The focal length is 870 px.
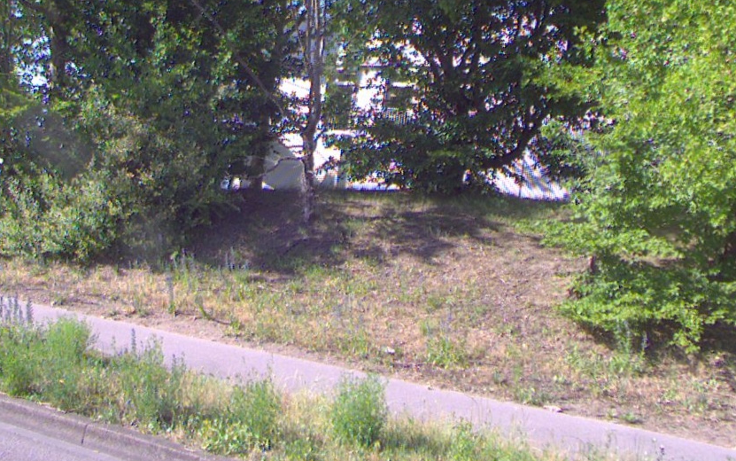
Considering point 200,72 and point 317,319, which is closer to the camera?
point 317,319

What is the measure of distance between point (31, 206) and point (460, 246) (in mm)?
6882

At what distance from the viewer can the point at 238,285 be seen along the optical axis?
40.7 feet

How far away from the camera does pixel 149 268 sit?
1263 centimetres

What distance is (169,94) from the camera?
15385 millimetres

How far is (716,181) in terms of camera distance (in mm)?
9424

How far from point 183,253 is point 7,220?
3394mm

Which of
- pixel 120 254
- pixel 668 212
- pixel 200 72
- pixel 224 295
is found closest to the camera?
pixel 668 212

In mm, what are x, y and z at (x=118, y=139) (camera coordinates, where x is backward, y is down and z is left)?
(-14250, -1474, 4178)

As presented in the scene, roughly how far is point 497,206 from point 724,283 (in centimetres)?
427

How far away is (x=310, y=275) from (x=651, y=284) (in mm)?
4640

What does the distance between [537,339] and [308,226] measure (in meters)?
4.87

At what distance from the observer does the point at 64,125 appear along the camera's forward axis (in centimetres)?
1392

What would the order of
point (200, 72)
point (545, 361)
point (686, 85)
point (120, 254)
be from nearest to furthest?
point (686, 85)
point (545, 361)
point (120, 254)
point (200, 72)

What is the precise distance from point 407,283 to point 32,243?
6079 millimetres

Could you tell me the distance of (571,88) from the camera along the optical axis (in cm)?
1205

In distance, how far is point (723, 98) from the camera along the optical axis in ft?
33.4

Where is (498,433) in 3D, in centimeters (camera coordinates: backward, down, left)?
(-716, 156, -102)

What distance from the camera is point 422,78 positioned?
15418 mm

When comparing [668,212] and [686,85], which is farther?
[668,212]

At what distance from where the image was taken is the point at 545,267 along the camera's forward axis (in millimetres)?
12580

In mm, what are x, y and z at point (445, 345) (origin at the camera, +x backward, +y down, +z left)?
(-10025, 1243, -847)
